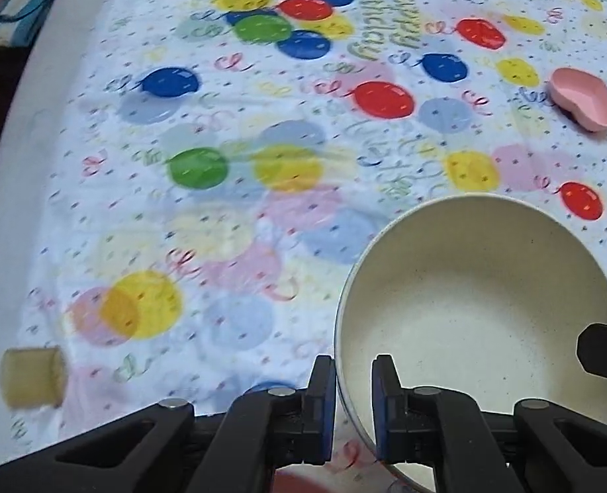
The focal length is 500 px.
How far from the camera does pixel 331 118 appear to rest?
383 millimetres

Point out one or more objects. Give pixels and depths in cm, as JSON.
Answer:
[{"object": "balloon tablecloth", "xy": [292, 126], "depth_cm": 37.8}, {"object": "cream bowl", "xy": [482, 298], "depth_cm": 19.5}]

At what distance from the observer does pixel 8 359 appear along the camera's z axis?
27.3cm

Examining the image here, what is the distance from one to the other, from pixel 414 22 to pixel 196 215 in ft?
0.94

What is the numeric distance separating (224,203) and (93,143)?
12.6 cm

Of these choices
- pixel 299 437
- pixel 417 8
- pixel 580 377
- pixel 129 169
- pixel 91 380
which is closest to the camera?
pixel 299 437

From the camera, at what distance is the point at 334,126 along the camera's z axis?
38.0cm

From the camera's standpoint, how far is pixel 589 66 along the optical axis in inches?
17.12

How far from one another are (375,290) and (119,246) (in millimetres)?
211

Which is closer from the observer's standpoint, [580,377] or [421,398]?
[421,398]

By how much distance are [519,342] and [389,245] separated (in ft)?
0.23

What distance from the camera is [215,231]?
1.099ft

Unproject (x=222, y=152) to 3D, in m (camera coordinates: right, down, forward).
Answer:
(-0.061, -0.070, 0.363)

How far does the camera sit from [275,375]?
0.29m

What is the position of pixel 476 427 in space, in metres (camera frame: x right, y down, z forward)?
(0.030, 0.032, 0.080)

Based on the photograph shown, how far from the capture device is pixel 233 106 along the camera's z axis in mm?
385

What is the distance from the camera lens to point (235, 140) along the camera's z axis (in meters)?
0.37

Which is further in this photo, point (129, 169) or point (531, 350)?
point (129, 169)
